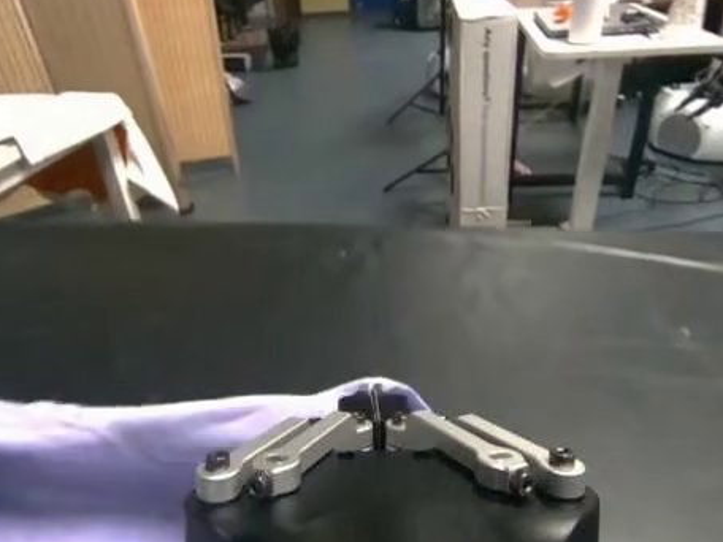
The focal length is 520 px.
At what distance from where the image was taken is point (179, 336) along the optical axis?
41.9 cm

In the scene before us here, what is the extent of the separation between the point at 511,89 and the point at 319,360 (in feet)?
3.018

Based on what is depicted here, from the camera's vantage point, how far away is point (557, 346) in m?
0.380

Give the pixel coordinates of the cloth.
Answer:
(75, 452)

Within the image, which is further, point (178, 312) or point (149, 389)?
point (178, 312)

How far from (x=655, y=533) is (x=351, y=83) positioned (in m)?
4.073

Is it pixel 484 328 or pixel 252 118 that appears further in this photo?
pixel 252 118

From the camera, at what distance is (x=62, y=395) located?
1.222 ft

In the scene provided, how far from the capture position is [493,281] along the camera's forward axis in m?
0.449

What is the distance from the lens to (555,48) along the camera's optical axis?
112.3 centimetres

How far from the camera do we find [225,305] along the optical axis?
1.474 feet

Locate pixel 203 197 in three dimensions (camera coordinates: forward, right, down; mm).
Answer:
(2549, -779, -362)

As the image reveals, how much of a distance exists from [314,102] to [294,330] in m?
3.528

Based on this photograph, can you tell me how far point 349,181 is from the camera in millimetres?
2556

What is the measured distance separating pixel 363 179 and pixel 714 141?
5.065 ft

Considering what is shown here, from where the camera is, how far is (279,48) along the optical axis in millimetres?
4629

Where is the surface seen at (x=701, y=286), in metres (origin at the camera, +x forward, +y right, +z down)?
(0.425, 0.274, 0.012)

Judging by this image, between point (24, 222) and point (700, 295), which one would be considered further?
point (24, 222)
